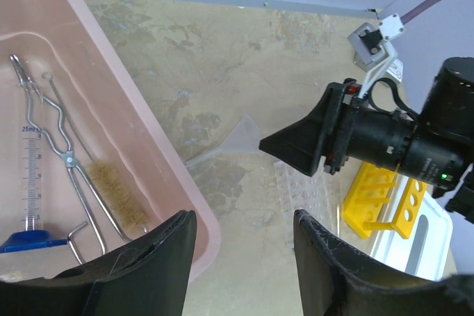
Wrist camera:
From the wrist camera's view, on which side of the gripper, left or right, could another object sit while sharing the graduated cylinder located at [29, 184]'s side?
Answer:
Left
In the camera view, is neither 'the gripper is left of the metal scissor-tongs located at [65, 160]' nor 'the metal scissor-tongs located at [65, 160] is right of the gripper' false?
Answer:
No
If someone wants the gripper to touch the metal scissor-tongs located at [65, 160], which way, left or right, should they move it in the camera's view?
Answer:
Left
